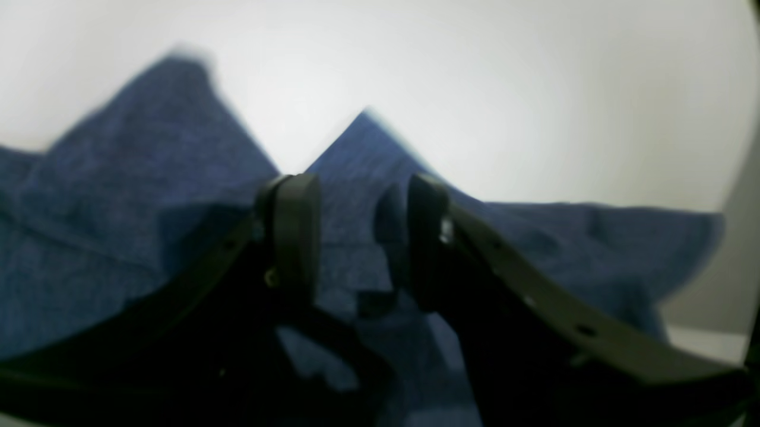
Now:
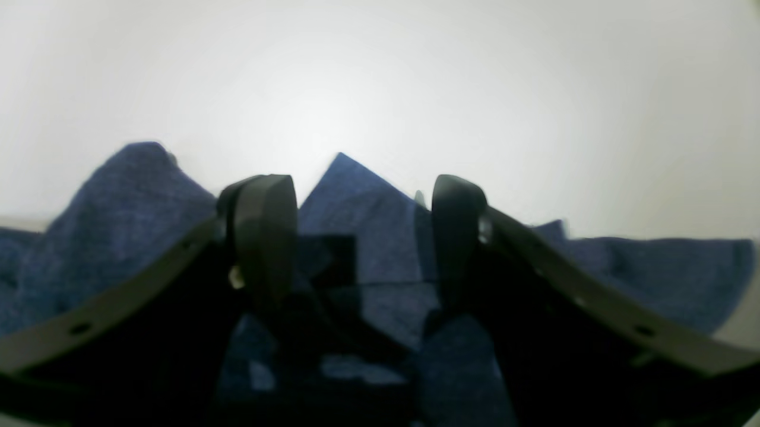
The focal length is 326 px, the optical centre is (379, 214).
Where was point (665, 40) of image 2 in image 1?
[653, 25]
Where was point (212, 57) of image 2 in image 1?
out of view
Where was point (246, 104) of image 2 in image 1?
[254, 25]
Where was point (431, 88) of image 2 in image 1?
[448, 36]
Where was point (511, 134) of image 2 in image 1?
[517, 95]
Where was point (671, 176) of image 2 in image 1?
[643, 153]
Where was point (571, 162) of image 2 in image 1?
[566, 130]
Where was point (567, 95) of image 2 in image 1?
[569, 64]
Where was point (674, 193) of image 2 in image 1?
[644, 168]
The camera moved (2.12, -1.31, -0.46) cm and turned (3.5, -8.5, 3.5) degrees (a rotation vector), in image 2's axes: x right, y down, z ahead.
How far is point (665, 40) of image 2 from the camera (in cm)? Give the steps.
Same point in image 1: (653, 25)
Lens distortion: small
Corrected for the turn = (653, 25) rotated by (-3.5, 8.5, -3.5) degrees = (721, 6)
Shift in x = 721 − 665 = 56 px
Pixels from centre = 721 − 379 = 342 px
Depth = (focal length × move right − pixels from centre × move ahead) ÷ shift = (326 × 2.12 − 342 × (-0.46)) ÷ 56 = (691.12 − (-157.32)) ÷ 56 = 848.44 ÷ 56 = 15.2 cm
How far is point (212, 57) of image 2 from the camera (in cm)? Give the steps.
Same point in image 1: out of view, so can't triangulate
Estimated depth ≈ 11.9 cm
